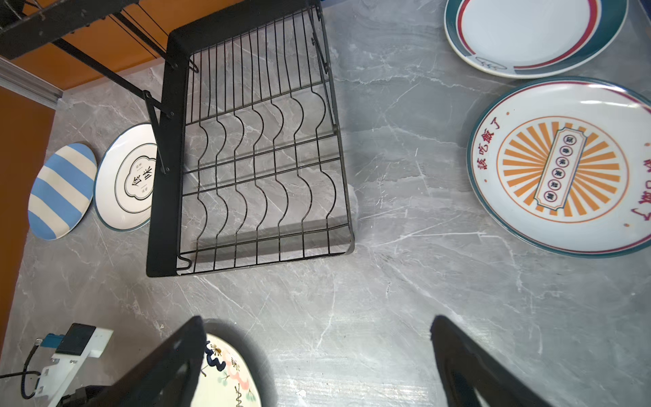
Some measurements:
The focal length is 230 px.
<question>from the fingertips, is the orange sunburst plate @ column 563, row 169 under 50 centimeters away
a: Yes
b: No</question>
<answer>a: Yes</answer>
